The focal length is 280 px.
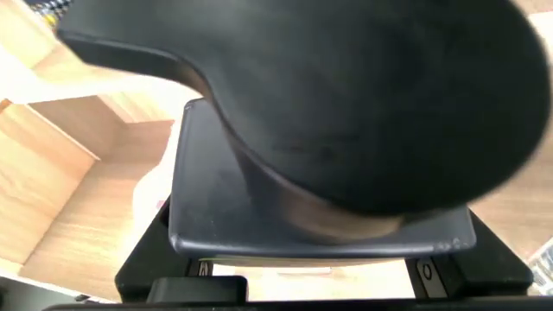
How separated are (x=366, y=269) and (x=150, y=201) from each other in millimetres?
418

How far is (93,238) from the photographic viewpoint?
0.643m

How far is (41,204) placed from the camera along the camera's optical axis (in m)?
0.694

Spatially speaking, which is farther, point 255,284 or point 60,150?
point 60,150

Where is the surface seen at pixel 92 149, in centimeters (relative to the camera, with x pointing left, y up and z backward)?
(51.3, 1.5, -79.2)

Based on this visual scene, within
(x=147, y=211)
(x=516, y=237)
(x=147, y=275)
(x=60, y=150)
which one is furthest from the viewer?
(x=60, y=150)

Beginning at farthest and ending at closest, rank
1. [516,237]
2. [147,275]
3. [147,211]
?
1. [147,211]
2. [516,237]
3. [147,275]

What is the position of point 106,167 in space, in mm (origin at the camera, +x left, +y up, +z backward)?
(474, -36, -792)

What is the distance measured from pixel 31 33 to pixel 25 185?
1.163 feet

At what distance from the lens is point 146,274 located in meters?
0.072

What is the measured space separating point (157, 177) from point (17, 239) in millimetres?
399

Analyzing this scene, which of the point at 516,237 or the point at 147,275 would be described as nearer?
the point at 147,275

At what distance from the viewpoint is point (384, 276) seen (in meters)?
0.416

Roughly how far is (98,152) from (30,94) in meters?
0.232

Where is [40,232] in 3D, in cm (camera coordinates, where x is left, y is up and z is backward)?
(58.3, -19.5, -69.6)

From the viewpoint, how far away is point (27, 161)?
0.661 meters

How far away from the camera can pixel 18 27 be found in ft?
2.069

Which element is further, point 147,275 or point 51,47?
point 51,47

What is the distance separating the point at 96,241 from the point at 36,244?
7.56 inches

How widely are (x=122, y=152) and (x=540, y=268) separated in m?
0.916

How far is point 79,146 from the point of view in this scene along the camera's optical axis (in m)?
0.765

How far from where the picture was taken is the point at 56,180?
0.721 m

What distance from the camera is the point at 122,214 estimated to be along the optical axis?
26.02 inches
